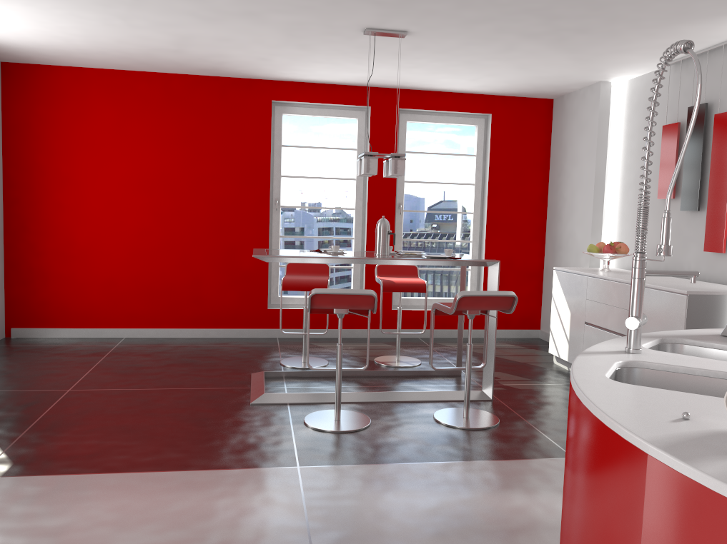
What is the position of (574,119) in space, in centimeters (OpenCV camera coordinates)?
(211, -153, 635)

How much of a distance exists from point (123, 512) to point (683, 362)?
2.24 m

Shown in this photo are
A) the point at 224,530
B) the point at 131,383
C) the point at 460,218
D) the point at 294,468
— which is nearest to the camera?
the point at 224,530

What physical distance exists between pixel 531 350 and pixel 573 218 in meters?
1.38

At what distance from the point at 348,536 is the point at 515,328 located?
4783 millimetres

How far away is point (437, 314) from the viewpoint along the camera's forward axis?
4.15 metres

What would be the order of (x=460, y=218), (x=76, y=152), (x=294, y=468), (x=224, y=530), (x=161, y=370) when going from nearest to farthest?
(x=224, y=530), (x=294, y=468), (x=161, y=370), (x=76, y=152), (x=460, y=218)

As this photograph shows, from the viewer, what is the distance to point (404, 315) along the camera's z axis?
6.75m

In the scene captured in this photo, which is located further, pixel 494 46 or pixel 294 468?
pixel 494 46

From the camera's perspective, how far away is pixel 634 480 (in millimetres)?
1201

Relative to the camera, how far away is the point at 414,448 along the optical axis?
3.52m

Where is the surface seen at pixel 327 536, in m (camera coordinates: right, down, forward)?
(-0.15, 1.06, 2.53)

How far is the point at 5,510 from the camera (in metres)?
2.66

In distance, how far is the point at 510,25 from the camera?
4294 millimetres

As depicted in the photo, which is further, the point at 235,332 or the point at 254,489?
the point at 235,332

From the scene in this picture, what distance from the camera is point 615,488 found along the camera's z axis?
50.0 inches

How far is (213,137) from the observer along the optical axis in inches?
246

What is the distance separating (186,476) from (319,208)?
12.9ft

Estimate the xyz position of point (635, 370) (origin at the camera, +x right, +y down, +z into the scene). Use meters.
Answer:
(0.80, 0.29, 1.86)

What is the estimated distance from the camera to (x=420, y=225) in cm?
681

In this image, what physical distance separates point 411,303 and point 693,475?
5812 mm

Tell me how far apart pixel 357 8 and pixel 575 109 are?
3.15m

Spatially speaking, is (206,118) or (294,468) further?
(206,118)
